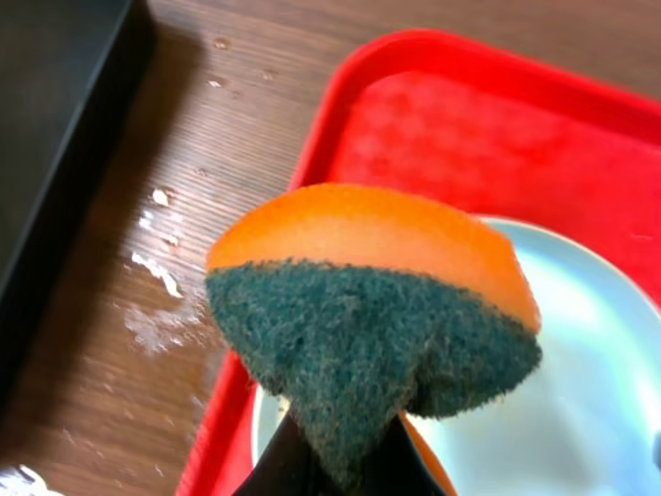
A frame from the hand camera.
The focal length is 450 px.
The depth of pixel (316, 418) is 0.067 m.
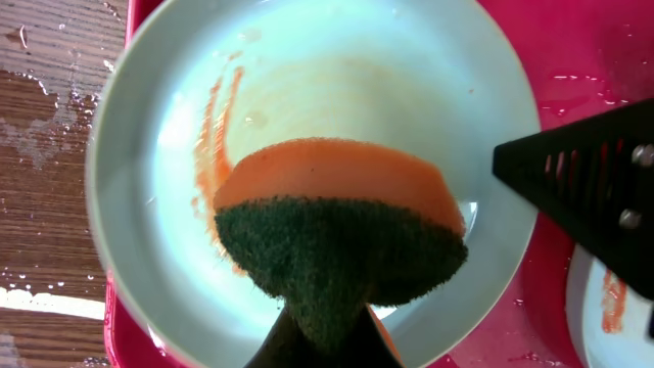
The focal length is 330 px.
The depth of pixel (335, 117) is 0.152 m.
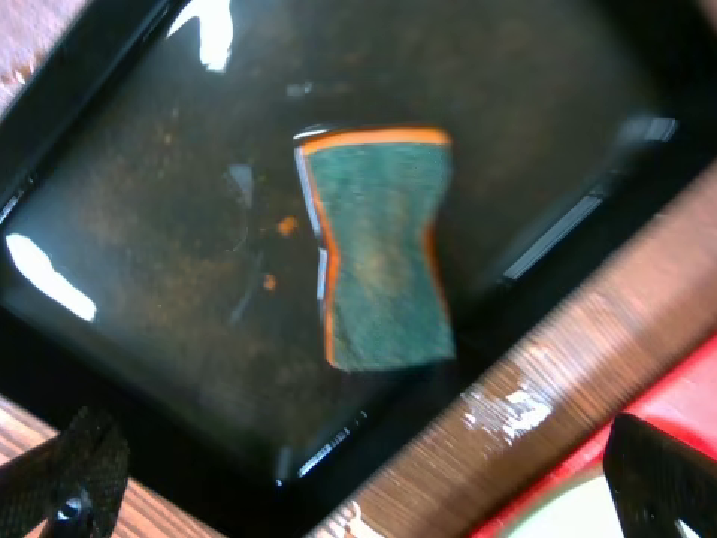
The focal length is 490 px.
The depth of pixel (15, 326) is 0.204 m.
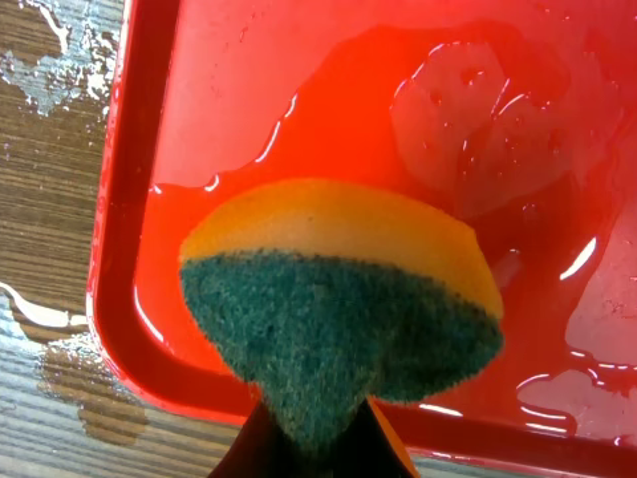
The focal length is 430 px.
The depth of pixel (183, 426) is 0.203 m.
